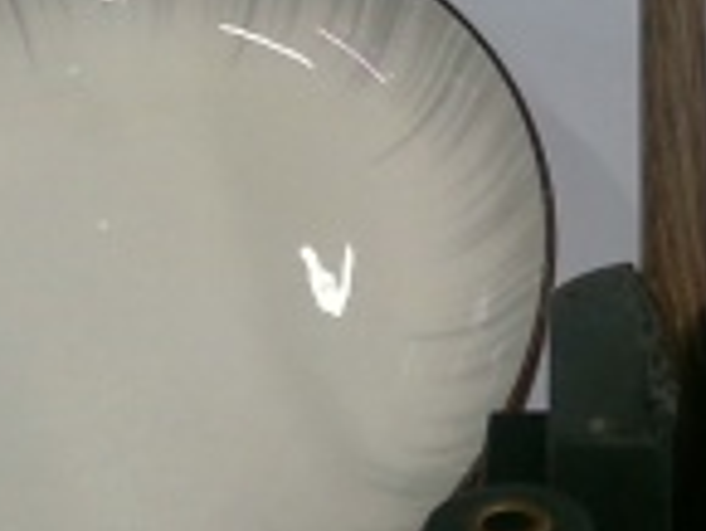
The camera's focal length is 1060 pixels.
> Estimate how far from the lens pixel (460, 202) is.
21.5cm.
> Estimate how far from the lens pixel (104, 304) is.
22.7cm.
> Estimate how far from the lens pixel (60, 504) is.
20.2cm.
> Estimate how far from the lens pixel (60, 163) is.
24.8cm.
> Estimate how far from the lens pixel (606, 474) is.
7.3cm.
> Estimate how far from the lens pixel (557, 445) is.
7.4cm.
